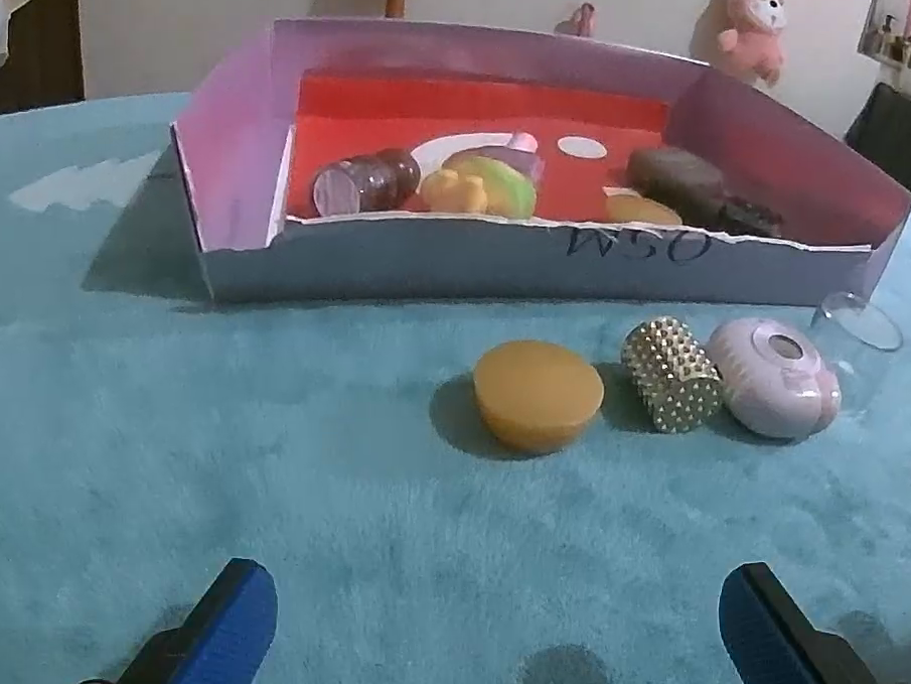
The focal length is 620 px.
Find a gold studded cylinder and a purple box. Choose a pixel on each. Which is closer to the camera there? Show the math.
Gold studded cylinder: pixel (680, 387), depth ≈ 18.2 cm
Purple box: pixel (838, 204), depth ≈ 29.5 cm
Depths: 18.2 < 29.5
Closer to the camera: gold studded cylinder
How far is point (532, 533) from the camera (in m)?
0.159
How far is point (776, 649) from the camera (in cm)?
8.5
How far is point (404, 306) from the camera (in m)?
0.223
